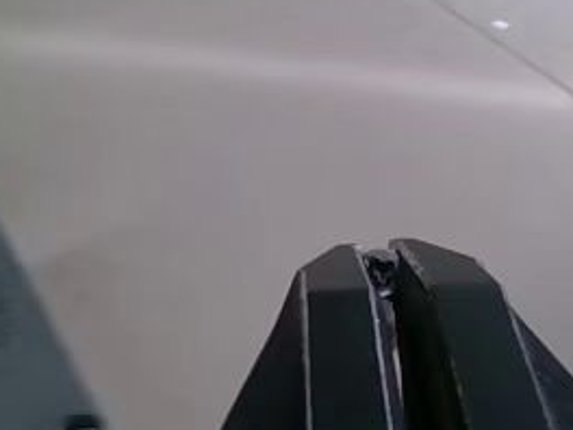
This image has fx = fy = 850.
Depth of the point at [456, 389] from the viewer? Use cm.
6.6 centimeters
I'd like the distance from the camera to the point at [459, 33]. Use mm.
331 millimeters
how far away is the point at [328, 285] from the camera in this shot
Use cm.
7.9 centimeters
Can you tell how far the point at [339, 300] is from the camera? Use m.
0.076 meters
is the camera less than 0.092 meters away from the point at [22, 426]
no
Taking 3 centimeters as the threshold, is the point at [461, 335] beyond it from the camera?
yes
